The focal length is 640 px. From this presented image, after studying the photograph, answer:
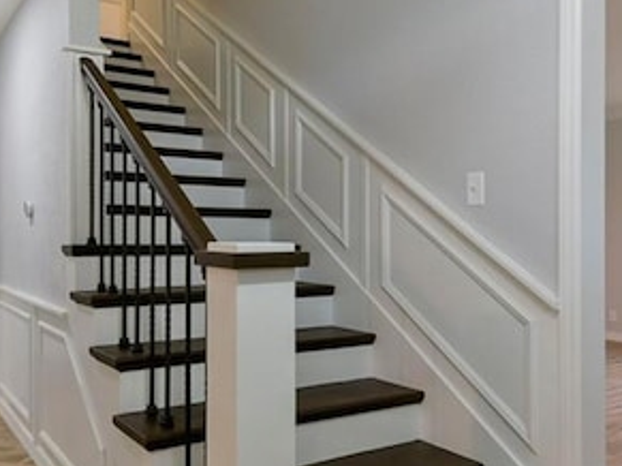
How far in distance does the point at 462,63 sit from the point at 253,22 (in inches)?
61.9

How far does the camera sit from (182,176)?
340cm

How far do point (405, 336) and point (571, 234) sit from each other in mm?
776

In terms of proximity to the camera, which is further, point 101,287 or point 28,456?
point 28,456

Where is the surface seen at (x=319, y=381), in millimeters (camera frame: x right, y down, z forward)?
(25, 566, 2443)

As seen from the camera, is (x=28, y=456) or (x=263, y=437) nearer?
(x=263, y=437)

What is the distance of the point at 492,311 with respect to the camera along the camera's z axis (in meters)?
2.15

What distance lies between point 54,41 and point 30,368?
5.22ft

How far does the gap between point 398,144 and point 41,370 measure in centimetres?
194

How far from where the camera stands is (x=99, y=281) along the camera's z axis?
240cm

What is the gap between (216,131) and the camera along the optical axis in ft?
12.1

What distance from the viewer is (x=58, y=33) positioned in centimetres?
270

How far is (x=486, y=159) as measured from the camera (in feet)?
7.13

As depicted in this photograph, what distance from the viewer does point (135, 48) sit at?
4.87 meters

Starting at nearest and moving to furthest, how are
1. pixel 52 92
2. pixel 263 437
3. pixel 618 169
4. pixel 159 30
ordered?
pixel 263 437 < pixel 52 92 < pixel 159 30 < pixel 618 169

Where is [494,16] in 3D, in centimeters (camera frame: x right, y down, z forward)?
(60, -72, 214)

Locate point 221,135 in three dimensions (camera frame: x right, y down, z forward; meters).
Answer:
(-0.53, -0.56, 3.65)

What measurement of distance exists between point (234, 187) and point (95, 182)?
95 cm

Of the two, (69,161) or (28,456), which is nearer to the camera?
(69,161)

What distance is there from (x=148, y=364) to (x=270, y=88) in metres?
1.73

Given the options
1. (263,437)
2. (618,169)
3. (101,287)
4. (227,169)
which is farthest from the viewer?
(618,169)

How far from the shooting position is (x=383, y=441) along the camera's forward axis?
7.45 ft

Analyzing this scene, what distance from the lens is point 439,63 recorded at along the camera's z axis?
7.70ft
